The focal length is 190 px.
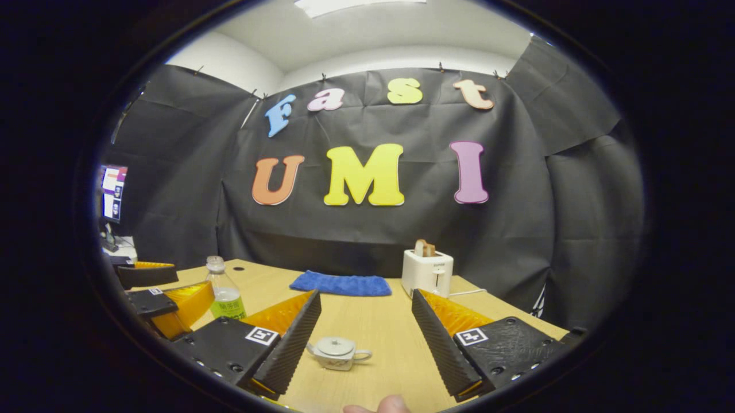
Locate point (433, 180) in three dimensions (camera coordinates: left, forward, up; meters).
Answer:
(-0.268, 0.726, 0.144)

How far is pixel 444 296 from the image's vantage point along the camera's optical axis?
47.5cm

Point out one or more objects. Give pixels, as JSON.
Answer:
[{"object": "teapot", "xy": [337, 353]}]

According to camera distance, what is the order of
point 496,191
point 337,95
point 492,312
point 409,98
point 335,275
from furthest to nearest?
point 337,95
point 409,98
point 335,275
point 496,191
point 492,312

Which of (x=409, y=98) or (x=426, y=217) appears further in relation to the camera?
(x=409, y=98)

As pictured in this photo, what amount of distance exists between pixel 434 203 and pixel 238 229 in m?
1.07

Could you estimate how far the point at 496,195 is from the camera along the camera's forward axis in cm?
64.1

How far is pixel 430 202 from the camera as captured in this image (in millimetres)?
719

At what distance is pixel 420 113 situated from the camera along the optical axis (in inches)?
31.64

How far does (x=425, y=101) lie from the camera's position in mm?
810

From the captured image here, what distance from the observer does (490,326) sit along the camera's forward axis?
2.32 inches

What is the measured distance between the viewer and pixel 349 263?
76.0 centimetres

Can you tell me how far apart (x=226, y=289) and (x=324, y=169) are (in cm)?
73.4

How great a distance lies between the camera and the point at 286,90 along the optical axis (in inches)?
41.41

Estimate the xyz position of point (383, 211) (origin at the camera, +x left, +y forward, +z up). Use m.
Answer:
(-0.058, 0.764, 0.000)

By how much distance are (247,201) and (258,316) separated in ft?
3.36

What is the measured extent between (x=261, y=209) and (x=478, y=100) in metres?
1.38

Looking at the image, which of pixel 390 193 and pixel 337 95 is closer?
pixel 390 193
